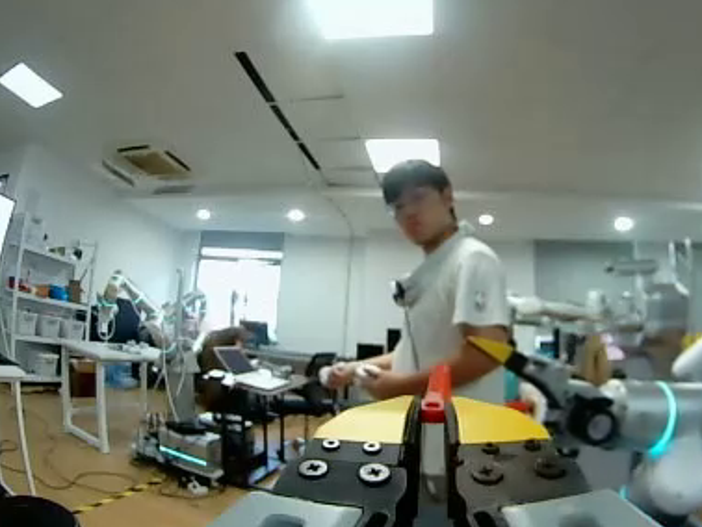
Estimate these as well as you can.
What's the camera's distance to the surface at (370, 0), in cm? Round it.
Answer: about 156 centimetres
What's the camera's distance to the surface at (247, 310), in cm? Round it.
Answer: about 566 centimetres
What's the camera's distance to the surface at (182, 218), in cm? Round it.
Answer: about 536 centimetres
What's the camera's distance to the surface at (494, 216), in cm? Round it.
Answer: about 437 centimetres
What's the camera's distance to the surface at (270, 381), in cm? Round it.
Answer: about 249 centimetres
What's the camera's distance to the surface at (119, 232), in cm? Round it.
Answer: about 467 centimetres
